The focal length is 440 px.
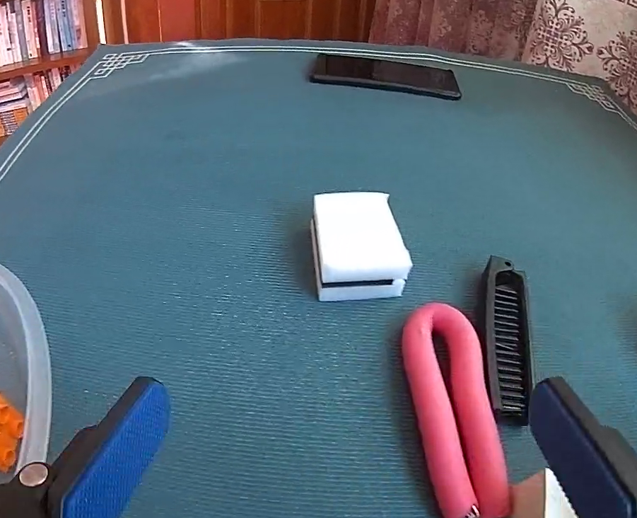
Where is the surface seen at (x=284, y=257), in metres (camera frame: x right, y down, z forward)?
(-0.020, -0.001, 0.261)

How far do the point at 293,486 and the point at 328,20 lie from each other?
4.327 ft

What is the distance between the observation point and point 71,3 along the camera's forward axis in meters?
0.942

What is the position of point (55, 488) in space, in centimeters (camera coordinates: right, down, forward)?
(-5.0, 4.3, 6.2)

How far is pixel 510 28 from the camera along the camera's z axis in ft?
2.273

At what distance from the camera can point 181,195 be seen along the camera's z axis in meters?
0.299

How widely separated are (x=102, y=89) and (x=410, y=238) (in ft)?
1.295

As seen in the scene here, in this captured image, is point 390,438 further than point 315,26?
No

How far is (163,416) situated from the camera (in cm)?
10.6

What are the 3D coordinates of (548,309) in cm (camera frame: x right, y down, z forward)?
(13.9, 3.1, 23.6)

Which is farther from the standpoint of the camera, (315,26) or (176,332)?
(315,26)

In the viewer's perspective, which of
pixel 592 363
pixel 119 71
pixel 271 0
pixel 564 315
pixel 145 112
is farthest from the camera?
pixel 271 0

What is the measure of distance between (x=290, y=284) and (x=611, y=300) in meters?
0.211

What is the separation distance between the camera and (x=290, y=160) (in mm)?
332

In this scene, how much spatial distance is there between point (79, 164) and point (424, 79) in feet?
1.198

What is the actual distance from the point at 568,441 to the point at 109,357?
20.9 cm

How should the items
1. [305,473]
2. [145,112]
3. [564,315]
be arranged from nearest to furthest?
[305,473] < [564,315] < [145,112]

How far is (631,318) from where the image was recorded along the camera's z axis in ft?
0.758

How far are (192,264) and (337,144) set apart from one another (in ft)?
0.541

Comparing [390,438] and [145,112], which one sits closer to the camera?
[390,438]

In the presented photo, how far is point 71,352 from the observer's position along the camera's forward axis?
0.206 meters

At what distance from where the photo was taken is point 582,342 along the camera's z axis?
0.219 meters

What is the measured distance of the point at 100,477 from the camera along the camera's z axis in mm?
73
